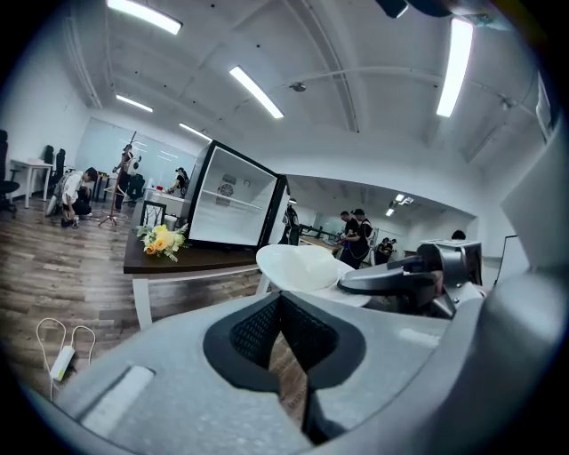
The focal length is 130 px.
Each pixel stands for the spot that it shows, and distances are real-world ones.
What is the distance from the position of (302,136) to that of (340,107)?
50.41 inches

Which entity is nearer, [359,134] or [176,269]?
[176,269]

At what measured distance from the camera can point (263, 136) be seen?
3.628 metres

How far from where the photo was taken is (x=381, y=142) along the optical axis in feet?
7.110

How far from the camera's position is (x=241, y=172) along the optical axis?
767 millimetres

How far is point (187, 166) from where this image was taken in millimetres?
3787

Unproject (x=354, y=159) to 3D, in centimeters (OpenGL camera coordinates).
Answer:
(150.5, 142.4, -249.2)

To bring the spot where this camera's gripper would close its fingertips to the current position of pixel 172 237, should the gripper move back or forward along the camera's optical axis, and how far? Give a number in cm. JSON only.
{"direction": "forward", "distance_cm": 31.5}

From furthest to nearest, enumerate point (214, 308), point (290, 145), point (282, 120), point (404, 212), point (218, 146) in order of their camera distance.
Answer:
point (404, 212)
point (290, 145)
point (282, 120)
point (218, 146)
point (214, 308)

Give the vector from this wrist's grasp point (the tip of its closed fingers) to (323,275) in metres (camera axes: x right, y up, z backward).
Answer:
(0.044, -0.010, -0.055)

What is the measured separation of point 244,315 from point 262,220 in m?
0.725

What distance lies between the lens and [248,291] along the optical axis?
1.628 metres

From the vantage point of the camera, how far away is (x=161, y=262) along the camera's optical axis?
0.344m

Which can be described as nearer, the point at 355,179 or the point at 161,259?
the point at 161,259

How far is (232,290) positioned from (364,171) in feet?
10.074

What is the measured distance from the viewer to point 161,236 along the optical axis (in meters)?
0.380

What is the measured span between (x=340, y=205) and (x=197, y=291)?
15.508 feet

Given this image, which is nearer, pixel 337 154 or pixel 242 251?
pixel 242 251

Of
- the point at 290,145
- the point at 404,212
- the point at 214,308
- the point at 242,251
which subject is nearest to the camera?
the point at 214,308

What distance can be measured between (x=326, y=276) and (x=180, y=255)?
53.5cm

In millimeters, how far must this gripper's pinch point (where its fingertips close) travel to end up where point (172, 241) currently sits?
519

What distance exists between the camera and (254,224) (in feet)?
2.715

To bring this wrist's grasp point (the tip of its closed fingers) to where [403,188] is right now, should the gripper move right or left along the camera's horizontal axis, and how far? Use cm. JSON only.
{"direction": "right", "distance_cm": 216.5}

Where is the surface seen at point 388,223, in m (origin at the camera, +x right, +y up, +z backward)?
(4.015, 0.106, -4.349)

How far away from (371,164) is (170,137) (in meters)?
5.638

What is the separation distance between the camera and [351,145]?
8.290ft

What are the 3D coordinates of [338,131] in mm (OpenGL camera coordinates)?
(1311, 2262, -2695)
